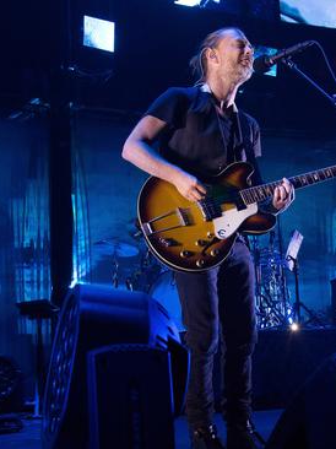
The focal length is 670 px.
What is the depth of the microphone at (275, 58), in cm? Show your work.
Opposite edges: (254, 70), (315, 40)
Actual size across the line of sight ≈ 39.1 cm
Size in pixels = sqrt((315 - 254)^2 + (70 - 40)^2) = 68 px
Depth = focal length * actual size / size in pixels = 670 * 39.1 / 68 = 385.2 cm
